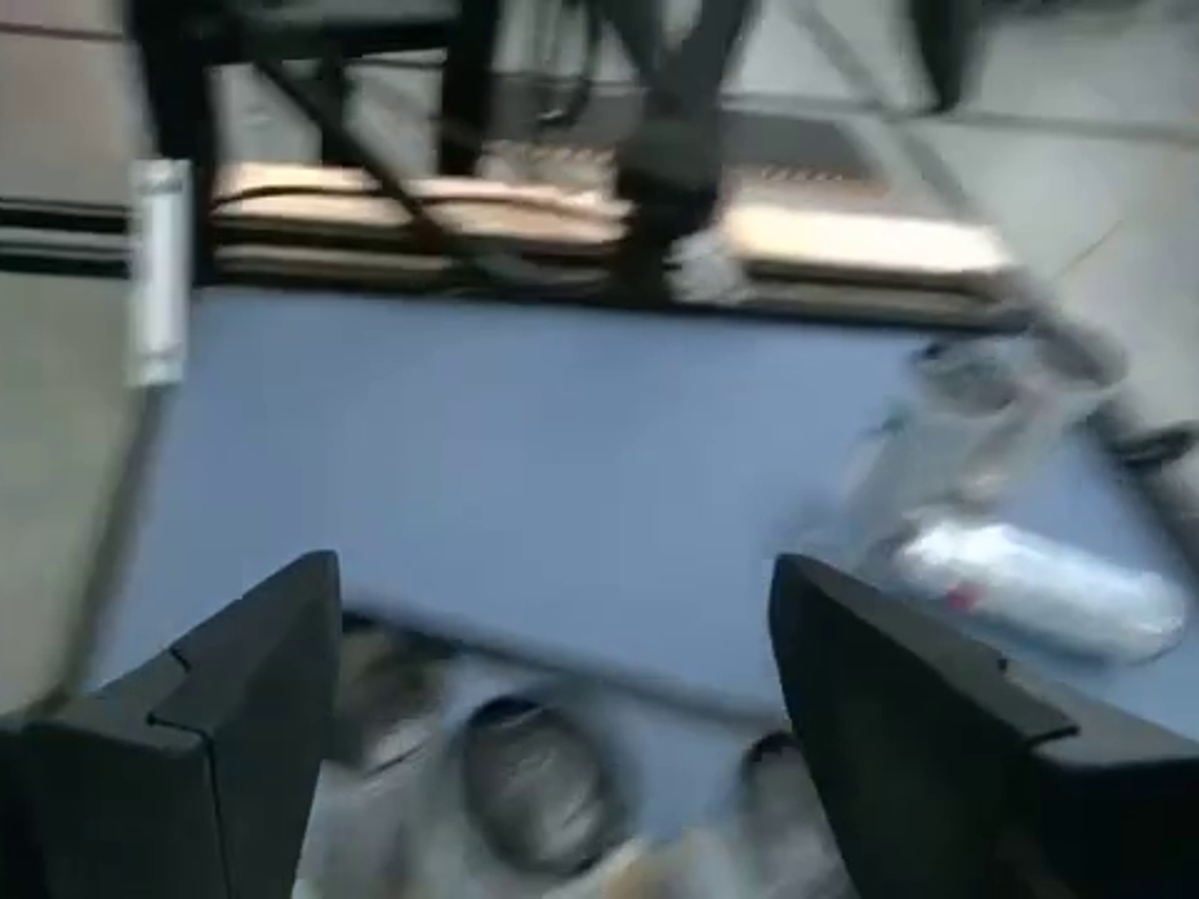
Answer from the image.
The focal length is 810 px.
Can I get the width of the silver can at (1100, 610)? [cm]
6 cm wide.

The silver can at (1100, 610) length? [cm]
It's 17 cm long.

